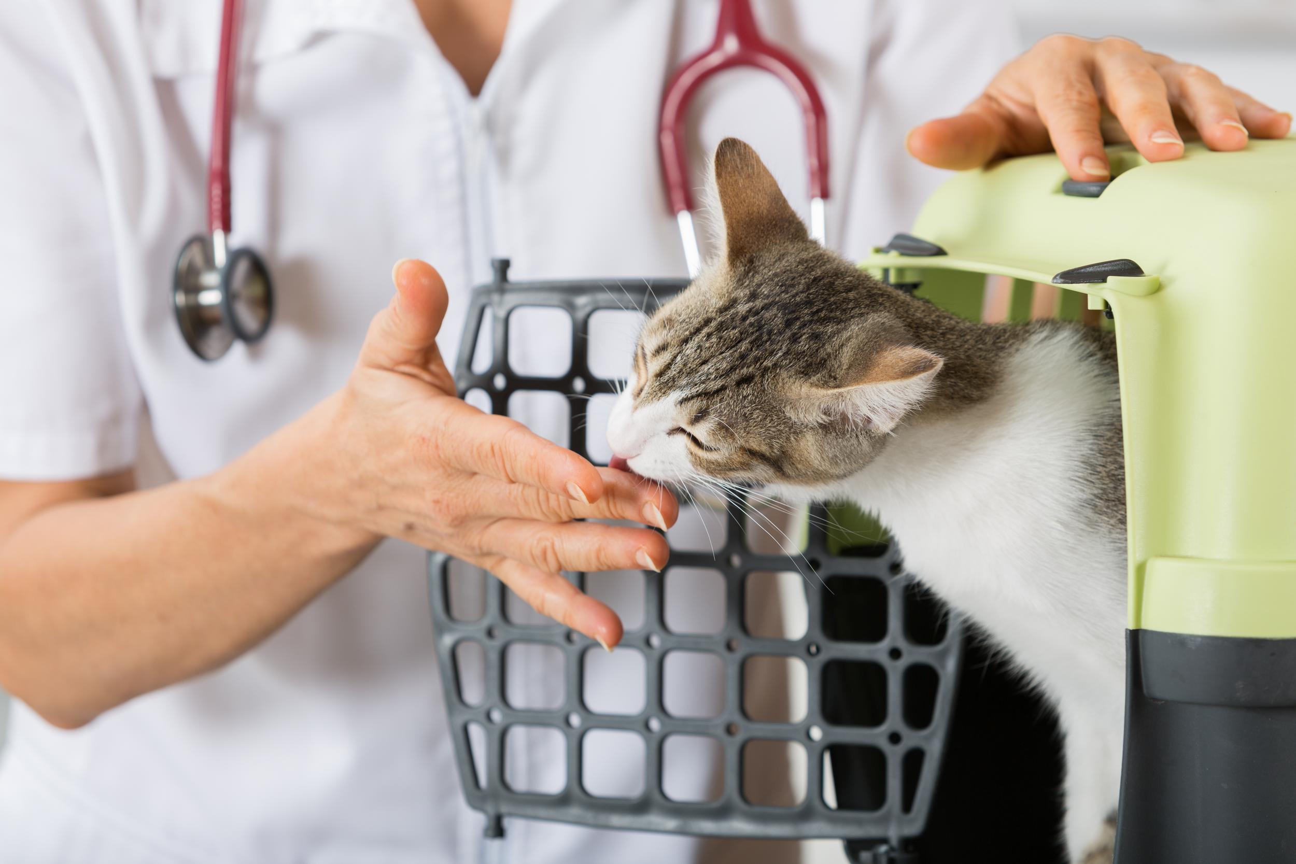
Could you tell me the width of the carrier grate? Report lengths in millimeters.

247mm.

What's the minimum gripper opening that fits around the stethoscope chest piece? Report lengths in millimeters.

43mm.

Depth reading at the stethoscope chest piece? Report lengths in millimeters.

570mm.

